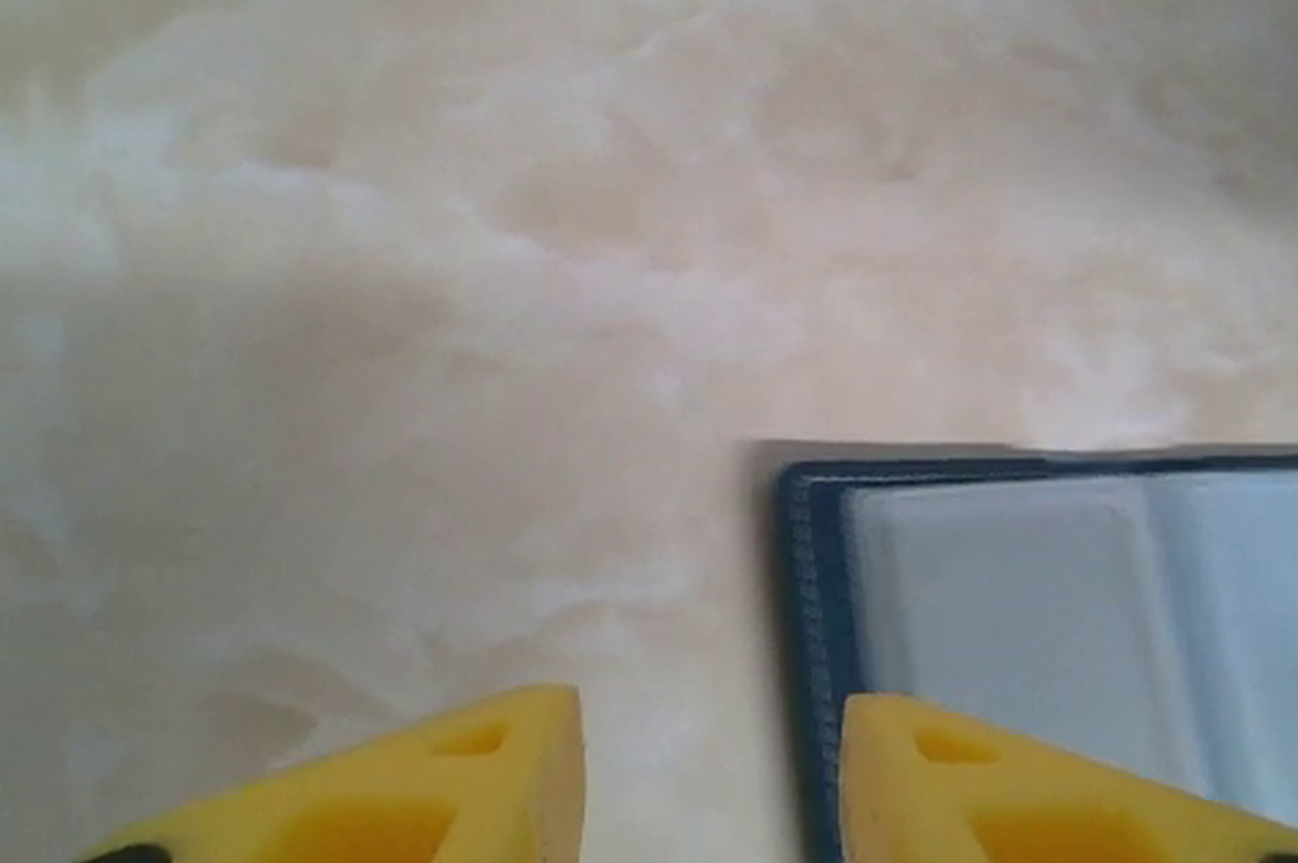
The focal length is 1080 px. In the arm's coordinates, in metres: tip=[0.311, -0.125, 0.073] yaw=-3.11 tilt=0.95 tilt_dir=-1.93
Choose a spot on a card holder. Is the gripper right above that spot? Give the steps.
Card holder: at (1135, 673)
Going straight down, the gripper lands at: (503, 759)
Gap right in the picture ~ 0.109 m
Gap up in the picture ~ 0.016 m
Picture right, in the arm's axes = (cos(yaw), sin(yaw)) = (cos(-3.11), sin(-3.11)) = (-1.000, -0.032)
Picture up, in the arm's axes = (-sin(yaw), cos(yaw)) = (0.032, -1.000)
Move = gap right * picture right + gap up * picture up = 0.109 * (-1.000, -0.032) + 0.016 * (0.032, -1.000) = (-0.108, -0.019) m
Target = tip + move = (0.311, -0.125) + (-0.108, -0.019) = (0.203, -0.144) m
Length of the move = sqrt((-0.108)**2 + (-0.019)**2) = 0.110 m
Lined up (within 0.02 m)? 0.110 >= 0.02, so no
